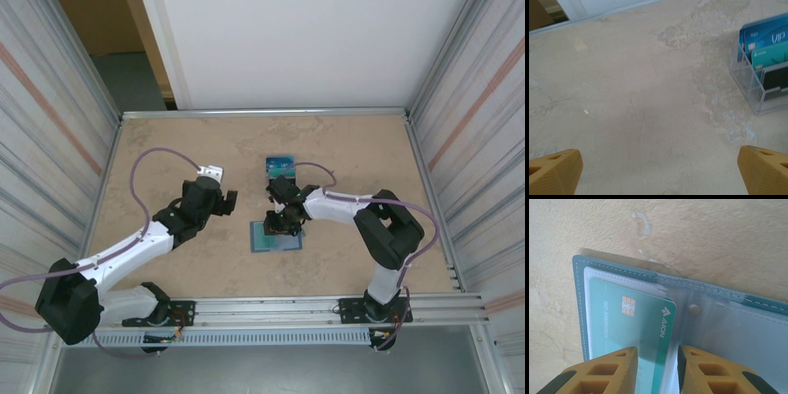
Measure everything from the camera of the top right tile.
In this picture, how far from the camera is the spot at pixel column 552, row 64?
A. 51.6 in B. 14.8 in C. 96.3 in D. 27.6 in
B.
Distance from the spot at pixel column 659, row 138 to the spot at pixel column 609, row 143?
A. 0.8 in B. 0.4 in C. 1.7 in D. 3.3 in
D.
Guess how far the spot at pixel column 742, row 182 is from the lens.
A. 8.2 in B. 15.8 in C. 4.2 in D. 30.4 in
A.
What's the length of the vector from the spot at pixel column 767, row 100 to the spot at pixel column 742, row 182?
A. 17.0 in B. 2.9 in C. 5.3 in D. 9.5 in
C.
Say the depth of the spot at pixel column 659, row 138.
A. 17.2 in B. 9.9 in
B.
